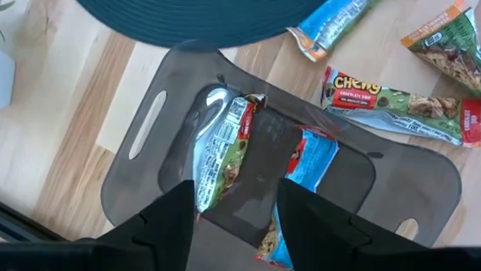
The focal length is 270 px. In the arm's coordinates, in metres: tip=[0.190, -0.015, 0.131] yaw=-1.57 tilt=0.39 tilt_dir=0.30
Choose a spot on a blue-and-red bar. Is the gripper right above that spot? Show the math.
Blue-and-red bar: at (308, 163)
Spot straight below the gripper: (243, 169)
Offset right in the picture ≈ 0.051 m
Offset up in the picture ≈ 0.008 m
Picture right, in the arm's axes = (cos(yaw), sin(yaw)) = (cos(-1.57), sin(-1.57)) = (0.001, -1.000)
Picture up, in the arm's axes = (-sin(yaw), cos(yaw)) = (1.000, 0.001)
Move = offset right × picture right + offset up × picture up = 0.051 × (0.001, -1.000) + 0.008 × (1.000, 0.001) = (0.008, -0.051) m
Target = tip + move = (0.190, -0.015) + (0.008, -0.051) = (0.198, -0.066) m
Length of the move = √(0.008² + (-0.051)²) = 0.052 m
Lined up (within 0.02 m)? 0.052 ≥ 0.02, so no
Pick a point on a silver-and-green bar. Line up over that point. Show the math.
Silver-and-green bar: at (223, 146)
Spot straight below the gripper: (243, 169)
Offset right in the picture ≈ -0.015 m
Offset up in the picture ≈ 0.021 m
Picture right, in the arm's axes = (cos(yaw), sin(yaw)) = (cos(-1.57), sin(-1.57)) = (0.001, -1.000)
Picture up, in the arm's axes = (-sin(yaw), cos(yaw)) = (1.000, 0.001)
Move = offset right × picture right + offset up × picture up = -0.015 × (0.001, -1.000) + 0.021 × (1.000, 0.001) = (0.021, 0.015) m
Target = tip + move = (0.190, -0.015) + (0.021, 0.015) = (0.211, 0.000) m
Length of the move = √(0.021² + 0.015²) = 0.026 m
Lined up already (within 0.02 m)? 0.026 ≥ 0.02, so no
